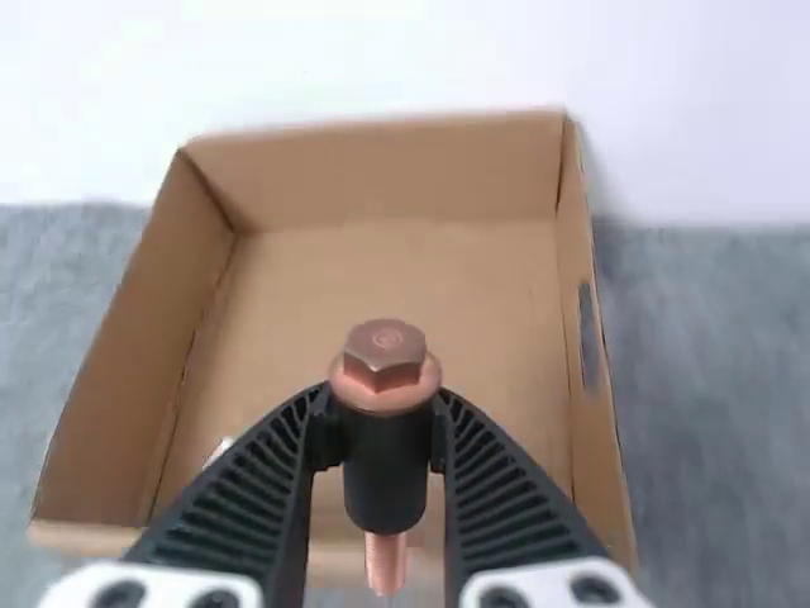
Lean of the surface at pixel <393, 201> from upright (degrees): 9
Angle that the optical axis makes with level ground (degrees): 54
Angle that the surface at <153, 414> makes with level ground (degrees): 88
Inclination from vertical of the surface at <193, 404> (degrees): 66
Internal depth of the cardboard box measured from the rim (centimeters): 6.2
